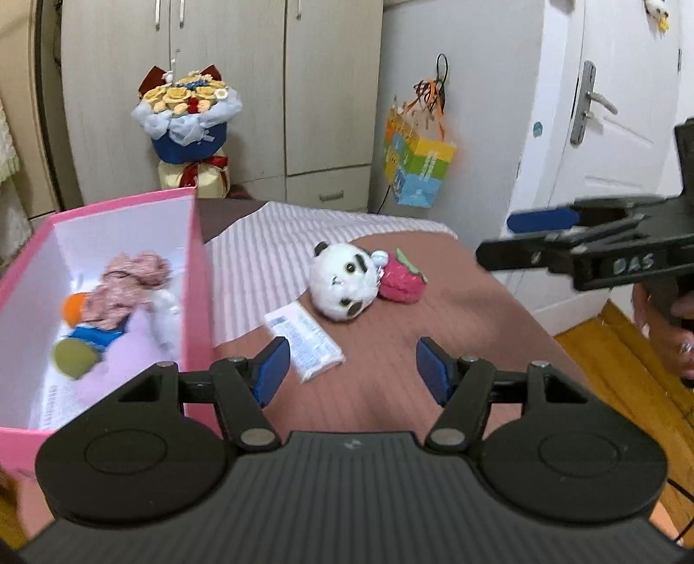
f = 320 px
Input: distance from camera to the floral cloth @ (130, 278) in centimeters?
Output: 23.9 cm
Input: For this photo, is the white door @ (607, 130) or the panda plush @ (345, 282) closer to the camera?
Output: the panda plush
Input: Quick one: depth of the purple plush @ (126, 347) in centimeters?
Output: 21.2 cm
Input: At what distance from the camera does the striped sheet @ (269, 256) appear in centimeters?
Output: 40.2 cm
Input: Depth to the colourful gift bag @ (417, 169), please. Answer in centimeters.
Output: 77.3 cm
Input: Using depth, how far is the striped sheet @ (269, 256) from the flower bouquet @ (187, 130) in centimeters?
Output: 41.0 cm
Input: Is the flower bouquet @ (187, 130) set back farther from the camera than the wardrobe @ (260, 87)?
Output: no
